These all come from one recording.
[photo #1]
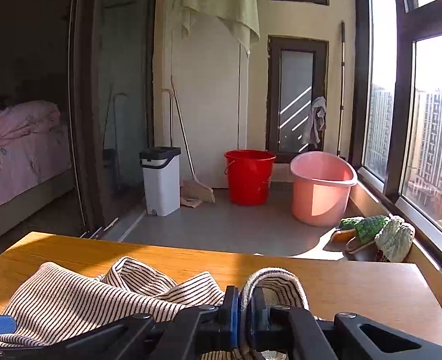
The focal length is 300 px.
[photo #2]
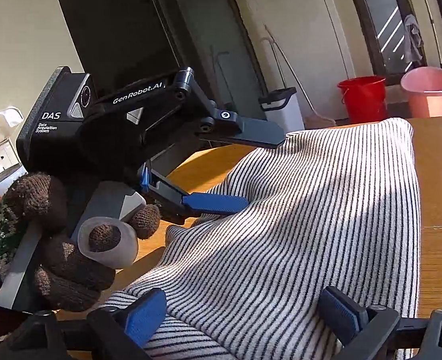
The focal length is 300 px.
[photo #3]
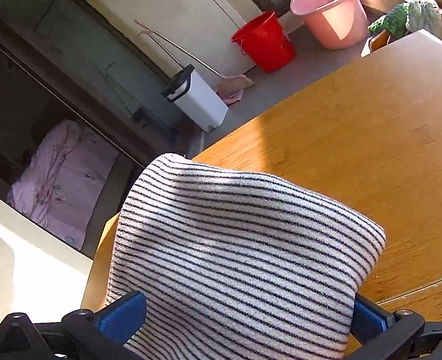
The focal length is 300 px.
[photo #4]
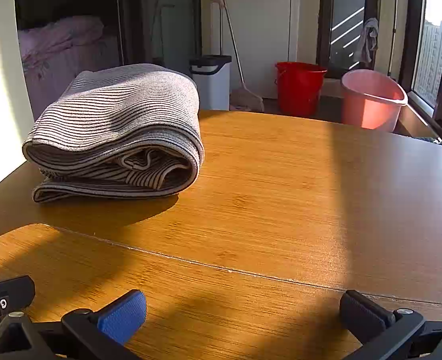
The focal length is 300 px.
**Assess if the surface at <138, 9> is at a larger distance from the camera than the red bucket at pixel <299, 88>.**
No

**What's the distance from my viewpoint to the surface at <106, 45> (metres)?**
Along the camera's viewing axis, the surface at <106, 45> is 1.82 metres out.

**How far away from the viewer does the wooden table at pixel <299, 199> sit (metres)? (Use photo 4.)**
The estimated depth of the wooden table at pixel <299, 199> from the camera is 0.22 metres.

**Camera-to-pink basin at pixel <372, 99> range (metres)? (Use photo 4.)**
The image puts the pink basin at pixel <372, 99> at a depth of 1.44 metres.

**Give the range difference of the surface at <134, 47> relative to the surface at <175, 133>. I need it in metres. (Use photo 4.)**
Along the viewing axis, the surface at <134, 47> lies beyond the surface at <175, 133> by 1.08 metres.

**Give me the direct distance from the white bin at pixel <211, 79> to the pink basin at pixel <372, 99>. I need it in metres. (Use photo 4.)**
The direct distance between the white bin at pixel <211, 79> and the pink basin at pixel <372, 99> works out to 0.91 metres.

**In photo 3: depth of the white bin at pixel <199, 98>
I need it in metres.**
The depth at the white bin at pixel <199, 98> is 1.74 metres.

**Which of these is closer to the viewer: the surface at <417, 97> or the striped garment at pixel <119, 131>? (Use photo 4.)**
Checking the surface at <417, 97> against the striped garment at pixel <119, 131>, the one with less depth is the striped garment at pixel <119, 131>.

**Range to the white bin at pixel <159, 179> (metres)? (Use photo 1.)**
Along the camera's viewing axis, the white bin at pixel <159, 179> is 1.71 metres out.

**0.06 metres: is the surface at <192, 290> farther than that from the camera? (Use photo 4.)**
Yes

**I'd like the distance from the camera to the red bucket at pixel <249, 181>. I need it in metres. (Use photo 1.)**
The red bucket at pixel <249, 181> has a depth from the camera of 1.90 metres.

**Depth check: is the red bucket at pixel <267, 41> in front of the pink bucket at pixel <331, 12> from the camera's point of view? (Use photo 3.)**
No

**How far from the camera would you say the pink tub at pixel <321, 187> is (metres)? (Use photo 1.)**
Seen from the camera, the pink tub at pixel <321, 187> lies at a depth of 1.56 metres.

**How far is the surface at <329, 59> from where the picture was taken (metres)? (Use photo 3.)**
The depth at the surface at <329, 59> is 1.48 metres.

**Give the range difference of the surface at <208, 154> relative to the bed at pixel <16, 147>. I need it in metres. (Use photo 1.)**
The surface at <208, 154> sits deeper in the scene than the bed at pixel <16, 147>, by 0.70 metres.

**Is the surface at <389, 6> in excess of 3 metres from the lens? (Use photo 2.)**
No

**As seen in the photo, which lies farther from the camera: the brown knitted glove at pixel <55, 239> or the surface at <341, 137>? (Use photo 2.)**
Of the brown knitted glove at pixel <55, 239> and the surface at <341, 137>, the one with the larger depth is the surface at <341, 137>.

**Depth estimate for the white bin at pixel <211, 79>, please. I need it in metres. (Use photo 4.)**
The depth of the white bin at pixel <211, 79> is 1.67 metres.

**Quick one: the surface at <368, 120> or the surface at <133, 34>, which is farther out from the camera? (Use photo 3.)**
Between the surface at <368, 120> and the surface at <133, 34>, the one that lies farther from the camera is the surface at <133, 34>.

